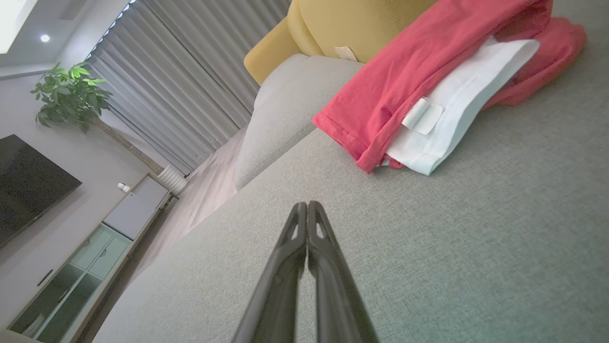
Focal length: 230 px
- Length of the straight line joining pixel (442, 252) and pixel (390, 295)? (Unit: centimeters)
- I get 4.4 cm.
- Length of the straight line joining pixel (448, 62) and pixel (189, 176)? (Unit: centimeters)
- I get 436.1 cm.
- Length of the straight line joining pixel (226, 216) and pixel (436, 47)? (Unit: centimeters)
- I get 37.0 cm.
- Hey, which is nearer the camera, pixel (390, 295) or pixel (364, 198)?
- Pixel (390, 295) is the nearer one.
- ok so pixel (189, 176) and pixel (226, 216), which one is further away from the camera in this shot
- Pixel (189, 176), it's more distant.
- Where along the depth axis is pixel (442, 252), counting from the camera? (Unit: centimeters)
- Close to 15.3 cm.
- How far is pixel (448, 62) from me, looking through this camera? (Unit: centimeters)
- I'd estimate 19.4 cm.
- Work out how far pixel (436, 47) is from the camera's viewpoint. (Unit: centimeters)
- 21.0 cm or so.
